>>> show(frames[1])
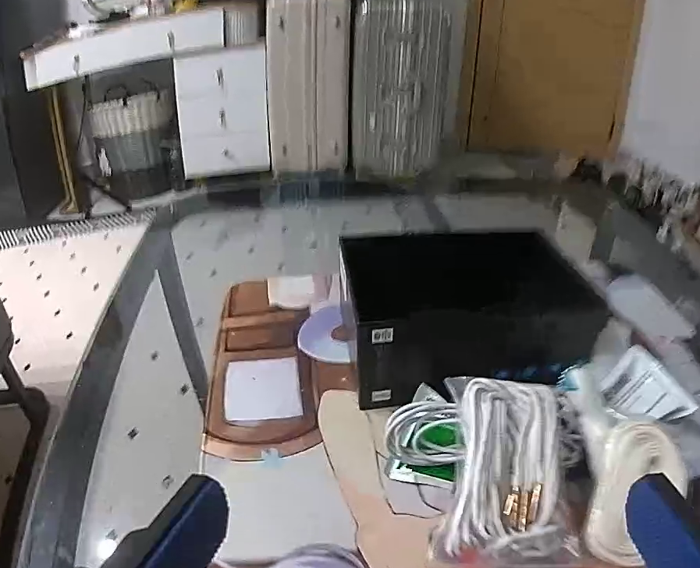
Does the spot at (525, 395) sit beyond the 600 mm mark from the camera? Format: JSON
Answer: {"result": false}
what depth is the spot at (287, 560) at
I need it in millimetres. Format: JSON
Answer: {"result_mm": 227}
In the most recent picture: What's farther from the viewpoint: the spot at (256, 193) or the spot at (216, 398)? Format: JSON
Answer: {"result": "spot at (256, 193)"}
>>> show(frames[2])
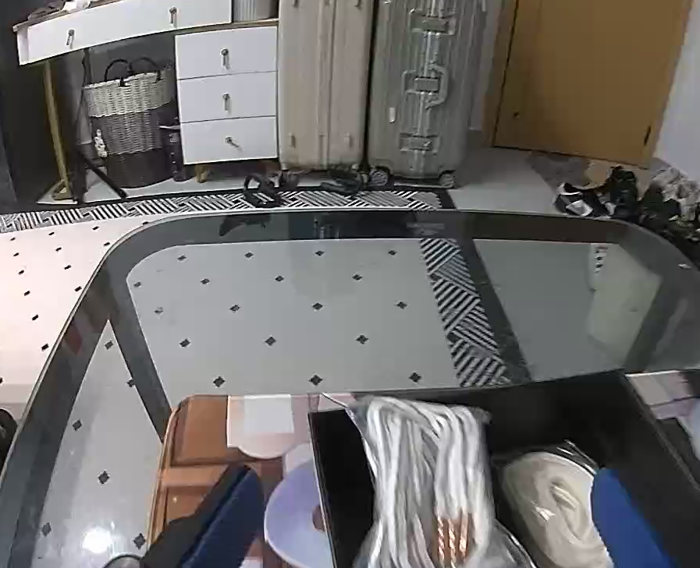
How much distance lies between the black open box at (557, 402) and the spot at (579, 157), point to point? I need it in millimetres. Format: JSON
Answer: {"result_mm": 2251}
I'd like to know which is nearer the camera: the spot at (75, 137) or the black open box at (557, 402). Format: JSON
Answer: {"result": "black open box at (557, 402)"}
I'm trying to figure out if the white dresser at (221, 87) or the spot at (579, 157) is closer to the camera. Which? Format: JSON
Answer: {"result": "white dresser at (221, 87)"}
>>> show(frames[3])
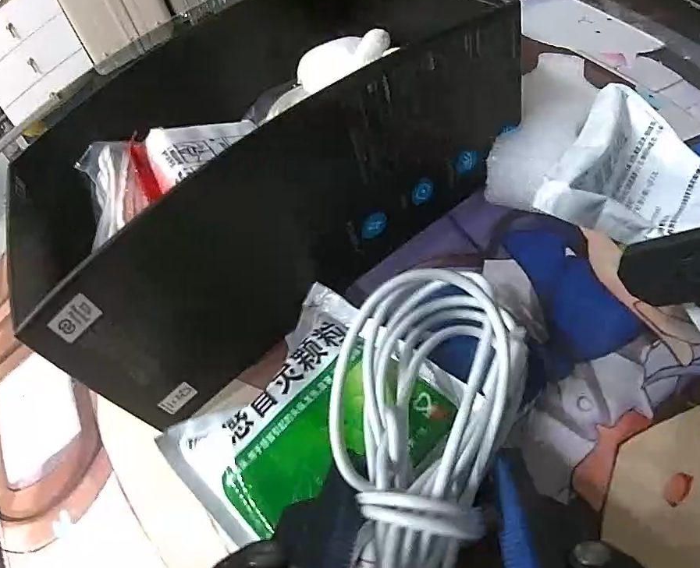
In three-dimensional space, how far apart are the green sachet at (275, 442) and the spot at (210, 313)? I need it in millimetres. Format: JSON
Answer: {"result_mm": 40}
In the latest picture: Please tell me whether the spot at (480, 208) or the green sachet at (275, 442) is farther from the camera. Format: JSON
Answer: {"result": "spot at (480, 208)"}
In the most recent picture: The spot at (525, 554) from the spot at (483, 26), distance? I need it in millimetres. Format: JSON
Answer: {"result_mm": 145}
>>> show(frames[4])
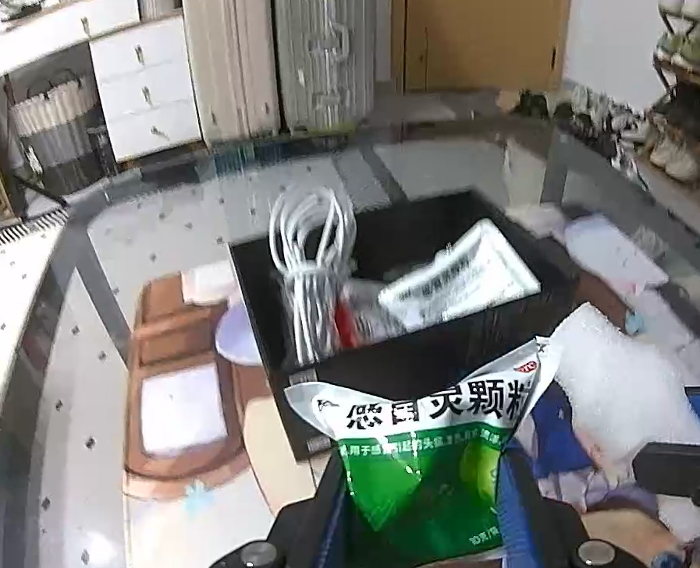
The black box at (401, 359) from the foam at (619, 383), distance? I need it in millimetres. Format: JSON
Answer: {"result_mm": 115}
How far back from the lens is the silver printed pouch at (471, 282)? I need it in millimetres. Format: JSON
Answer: {"result_mm": 278}
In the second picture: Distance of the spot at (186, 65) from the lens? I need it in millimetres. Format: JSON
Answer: {"result_mm": 1430}
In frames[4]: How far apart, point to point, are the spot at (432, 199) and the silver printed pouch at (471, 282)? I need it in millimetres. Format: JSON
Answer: {"result_mm": 84}
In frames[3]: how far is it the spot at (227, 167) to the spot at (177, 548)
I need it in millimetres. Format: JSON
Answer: {"result_mm": 116}
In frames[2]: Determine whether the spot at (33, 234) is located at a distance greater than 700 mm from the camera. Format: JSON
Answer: {"result": true}
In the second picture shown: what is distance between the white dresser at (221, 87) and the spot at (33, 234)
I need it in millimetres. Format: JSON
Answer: {"result_mm": 847}
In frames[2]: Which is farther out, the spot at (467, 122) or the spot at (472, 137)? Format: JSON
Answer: {"result": "spot at (472, 137)"}
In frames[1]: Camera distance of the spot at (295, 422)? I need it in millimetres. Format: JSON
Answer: {"result_mm": 313}
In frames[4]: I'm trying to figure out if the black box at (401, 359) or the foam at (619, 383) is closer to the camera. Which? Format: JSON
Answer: {"result": "foam"}
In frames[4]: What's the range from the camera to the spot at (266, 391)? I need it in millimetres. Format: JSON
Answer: {"result_mm": 295}
